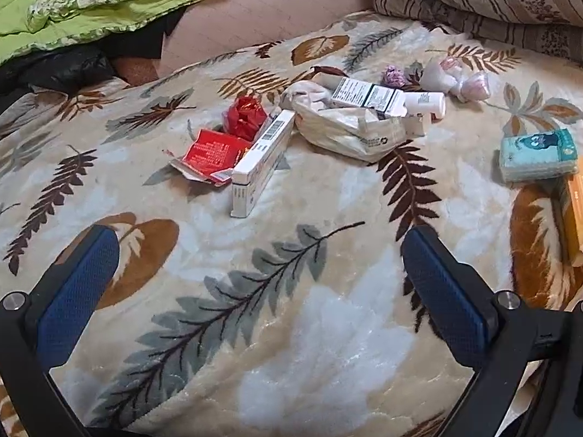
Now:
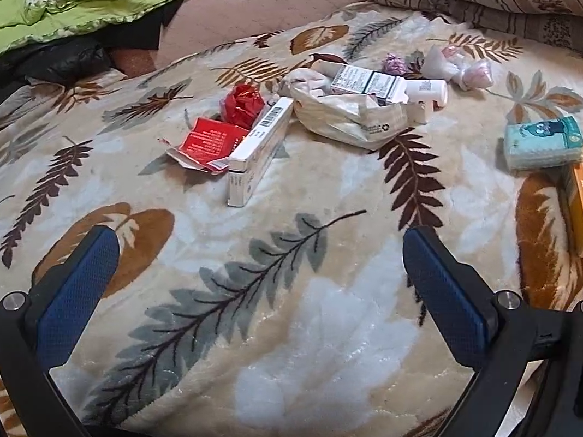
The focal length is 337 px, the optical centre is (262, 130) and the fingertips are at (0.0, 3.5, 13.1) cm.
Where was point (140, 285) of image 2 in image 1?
[146, 293]
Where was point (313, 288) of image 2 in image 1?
[313, 296]
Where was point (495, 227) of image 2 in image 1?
[489, 238]
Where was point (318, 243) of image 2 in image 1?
[318, 254]
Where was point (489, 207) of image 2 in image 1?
[484, 218]
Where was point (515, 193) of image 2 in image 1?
[509, 204]
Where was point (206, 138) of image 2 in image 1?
[209, 149]
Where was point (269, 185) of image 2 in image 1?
[270, 196]
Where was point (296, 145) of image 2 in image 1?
[297, 157]
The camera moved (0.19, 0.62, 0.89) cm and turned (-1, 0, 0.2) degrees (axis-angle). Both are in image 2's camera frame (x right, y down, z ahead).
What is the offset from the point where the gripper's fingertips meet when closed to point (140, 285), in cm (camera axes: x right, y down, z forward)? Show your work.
Match in image 1: (146, 293)
Lens distortion: too large to triangulate
Depth by eye ≈ 20.6 cm
Right of the camera ≈ -8.5 cm
Down from the camera ≈ 10.8 cm
From the fingertips = (right, down, depth) - fingertips = (-8.5, 10.8, 20.6) - (0.0, 3.5, 13.1) = (-8.5, 7.3, 7.5) cm
Between the fingers? no
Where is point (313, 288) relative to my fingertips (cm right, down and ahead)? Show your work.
Match in image 1: (313, 296)
Lens distortion: too large to triangulate
Depth by eye ≈ 18.9 cm
Right of the camera ≈ 3.1 cm
Down from the camera ≈ 9.7 cm
From the fingertips = (right, down, depth) - fingertips = (3.1, 9.7, 18.9) - (0.0, 3.5, 13.1) = (3.1, 6.2, 5.8) cm
Between the fingers? no
